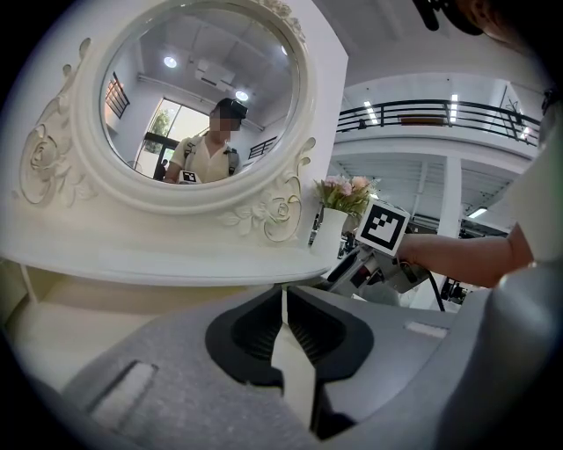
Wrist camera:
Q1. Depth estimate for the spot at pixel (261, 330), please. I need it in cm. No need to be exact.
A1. 7

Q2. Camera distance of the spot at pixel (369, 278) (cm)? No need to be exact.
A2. 18

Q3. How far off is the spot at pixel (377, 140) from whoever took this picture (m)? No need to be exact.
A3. 1.83

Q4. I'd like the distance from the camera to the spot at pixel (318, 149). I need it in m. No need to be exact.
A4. 0.40

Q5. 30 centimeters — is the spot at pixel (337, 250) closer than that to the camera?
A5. no

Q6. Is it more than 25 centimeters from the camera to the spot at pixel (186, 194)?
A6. no

